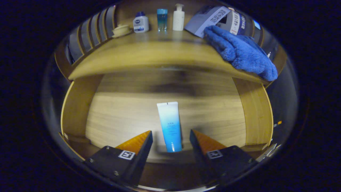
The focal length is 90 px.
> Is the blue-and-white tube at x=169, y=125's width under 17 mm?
No.
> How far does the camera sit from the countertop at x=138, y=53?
Estimated at 131 mm.
